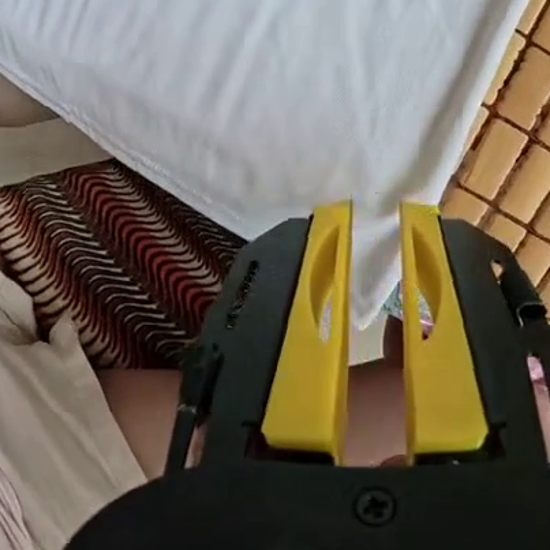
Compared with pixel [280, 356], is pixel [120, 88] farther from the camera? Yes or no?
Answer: Yes
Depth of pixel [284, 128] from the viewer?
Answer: Approx. 7.6 inches
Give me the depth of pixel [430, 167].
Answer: Approx. 6.7 inches
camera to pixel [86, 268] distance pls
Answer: Approx. 15.7 inches
